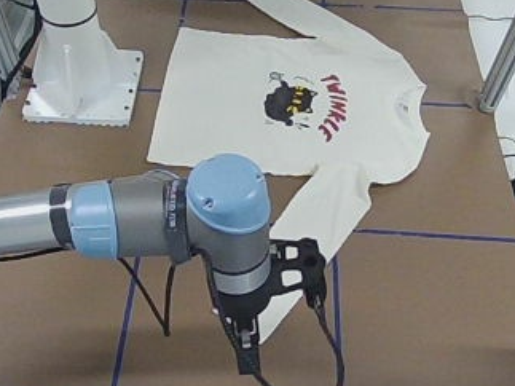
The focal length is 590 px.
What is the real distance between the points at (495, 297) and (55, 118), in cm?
104.9
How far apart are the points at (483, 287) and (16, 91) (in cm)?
116.0
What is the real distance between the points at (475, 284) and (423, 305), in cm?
12.1
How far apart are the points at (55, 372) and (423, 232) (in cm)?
78.6
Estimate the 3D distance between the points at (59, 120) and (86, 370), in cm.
64.4
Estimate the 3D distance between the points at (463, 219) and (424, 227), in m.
0.089
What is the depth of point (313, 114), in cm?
142.9
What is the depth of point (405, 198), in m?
1.293
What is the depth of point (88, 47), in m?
1.329
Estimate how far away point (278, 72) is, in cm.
151.7
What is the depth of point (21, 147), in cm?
137.0
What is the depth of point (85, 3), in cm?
125.2
